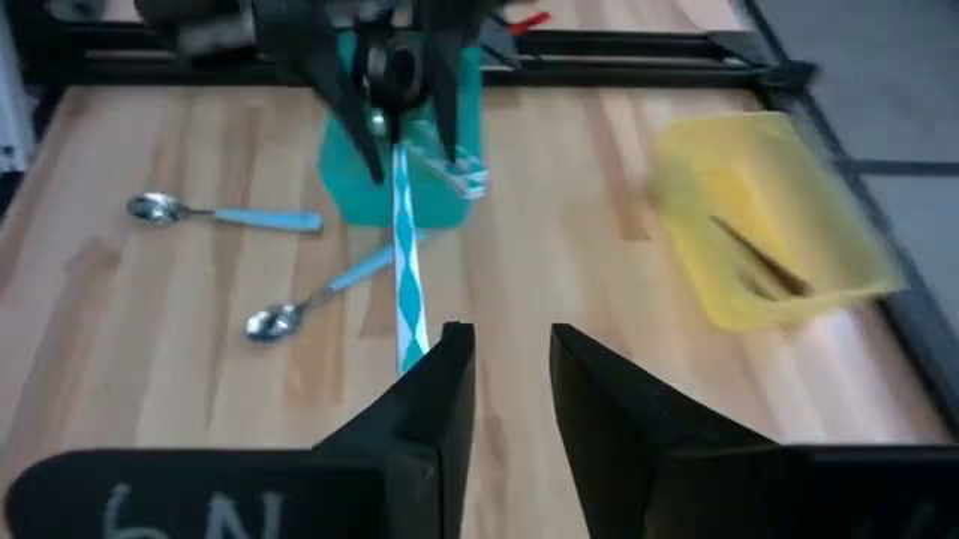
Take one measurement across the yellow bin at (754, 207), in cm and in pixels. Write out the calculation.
True size ≈ 14.4 cm
Opposite edges: (681, 258), (836, 180)
Size in the image = √((836 − 681)² + (258 − 180)²) = 174 px
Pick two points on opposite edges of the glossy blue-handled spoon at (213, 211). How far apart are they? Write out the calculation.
True size ≈ 15.4 cm
Opposite edges: (127, 207), (319, 217)
Size in the image = √((319 − 127)² + (217 − 207)²) = 192 px
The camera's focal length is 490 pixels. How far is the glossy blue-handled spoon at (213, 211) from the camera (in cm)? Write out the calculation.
Distance = focal length × true size ÷ size in the image = 490 × 15.4 ÷ 192 = 39.3 cm
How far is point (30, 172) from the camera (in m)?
0.41
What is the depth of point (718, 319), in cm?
39.4
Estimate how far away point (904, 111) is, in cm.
189.7
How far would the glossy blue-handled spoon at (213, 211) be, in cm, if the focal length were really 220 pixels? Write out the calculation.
Distance = focal length × true size ÷ size in the image = 220 × 15.4 ÷ 192 = 17.6 cm
